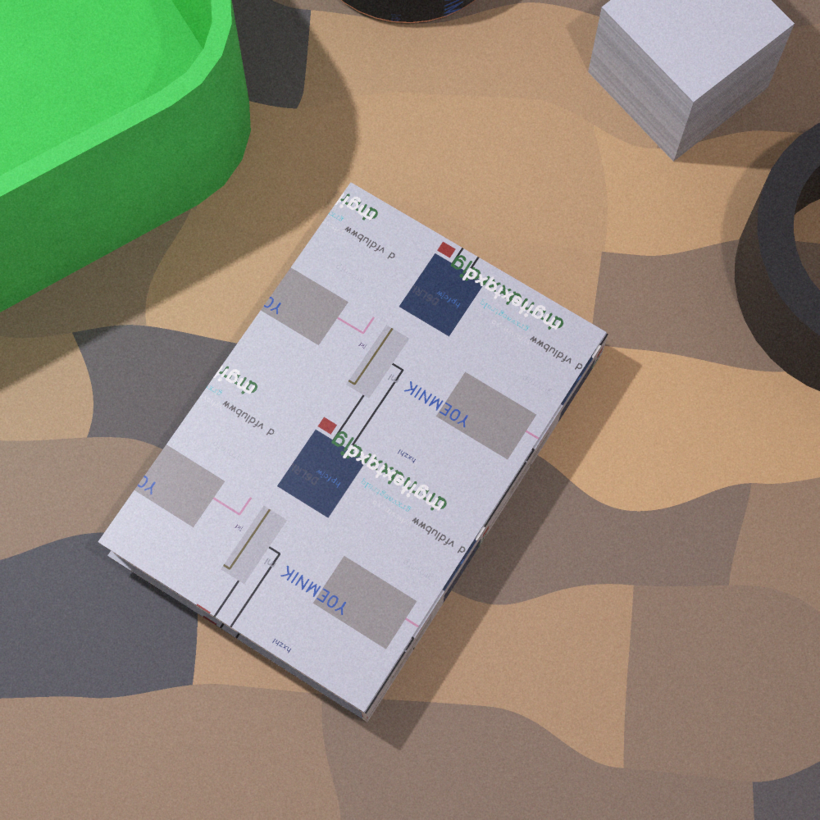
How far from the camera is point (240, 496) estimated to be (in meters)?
0.666

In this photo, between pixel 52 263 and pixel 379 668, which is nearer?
pixel 379 668

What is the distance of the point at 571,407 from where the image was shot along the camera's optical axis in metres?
0.702

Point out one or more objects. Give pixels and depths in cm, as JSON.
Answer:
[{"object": "book", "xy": [355, 449], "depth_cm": 67.2}]

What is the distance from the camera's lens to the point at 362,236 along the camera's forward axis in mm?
697

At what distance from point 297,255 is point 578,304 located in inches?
4.49

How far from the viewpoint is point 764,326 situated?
2.279ft

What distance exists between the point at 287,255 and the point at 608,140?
140 mm

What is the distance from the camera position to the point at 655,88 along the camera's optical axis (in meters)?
0.703

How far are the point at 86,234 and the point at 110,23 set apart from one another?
4.21 inches

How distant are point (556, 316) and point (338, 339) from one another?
84 mm

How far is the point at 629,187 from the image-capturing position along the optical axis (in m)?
0.730

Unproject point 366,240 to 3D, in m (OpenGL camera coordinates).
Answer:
(-0.017, 0.066, -0.697)

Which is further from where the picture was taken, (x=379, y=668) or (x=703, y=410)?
(x=703, y=410)

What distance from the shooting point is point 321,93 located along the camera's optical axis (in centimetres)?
74.2

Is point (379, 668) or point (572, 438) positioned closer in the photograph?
point (379, 668)

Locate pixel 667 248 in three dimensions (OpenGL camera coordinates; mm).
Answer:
(103, 65, -722)

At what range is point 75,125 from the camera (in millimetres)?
734
